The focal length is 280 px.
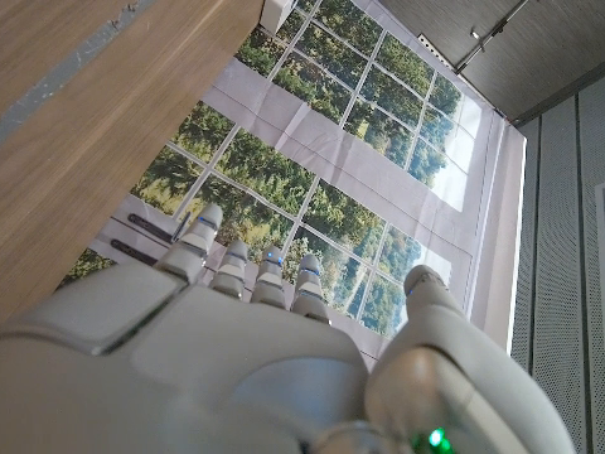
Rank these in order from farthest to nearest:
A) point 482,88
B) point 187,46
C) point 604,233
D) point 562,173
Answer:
1. point 482,88
2. point 562,173
3. point 604,233
4. point 187,46

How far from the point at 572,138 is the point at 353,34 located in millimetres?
1569

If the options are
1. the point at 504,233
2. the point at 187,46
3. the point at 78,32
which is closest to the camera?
the point at 78,32

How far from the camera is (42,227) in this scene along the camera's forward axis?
329mm

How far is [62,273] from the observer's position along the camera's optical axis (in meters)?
0.41

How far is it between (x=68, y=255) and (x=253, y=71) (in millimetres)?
501

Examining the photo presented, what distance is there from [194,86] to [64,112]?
29.2cm

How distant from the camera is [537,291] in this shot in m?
1.29

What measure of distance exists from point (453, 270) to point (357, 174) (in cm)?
32.8

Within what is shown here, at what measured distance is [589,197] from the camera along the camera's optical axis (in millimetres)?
1295

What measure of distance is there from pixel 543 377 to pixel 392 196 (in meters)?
1.10

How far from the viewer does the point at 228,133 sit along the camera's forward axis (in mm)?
595

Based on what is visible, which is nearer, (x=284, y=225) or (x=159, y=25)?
(x=159, y=25)

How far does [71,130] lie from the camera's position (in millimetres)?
298

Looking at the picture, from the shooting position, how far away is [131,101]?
1.226 feet

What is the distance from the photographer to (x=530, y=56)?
5.347 feet

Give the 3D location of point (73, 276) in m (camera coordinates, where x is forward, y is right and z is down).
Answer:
(0.436, -0.343, 0.070)

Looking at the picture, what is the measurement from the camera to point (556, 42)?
153.7cm

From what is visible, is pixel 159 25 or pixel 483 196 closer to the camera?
pixel 159 25

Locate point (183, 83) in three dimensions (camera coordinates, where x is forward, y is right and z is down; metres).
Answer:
(0.487, -0.198, -0.221)

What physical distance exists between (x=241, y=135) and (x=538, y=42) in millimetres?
1926

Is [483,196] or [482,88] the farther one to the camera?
[482,88]

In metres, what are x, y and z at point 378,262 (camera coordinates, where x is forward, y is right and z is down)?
(0.623, 0.173, 0.076)
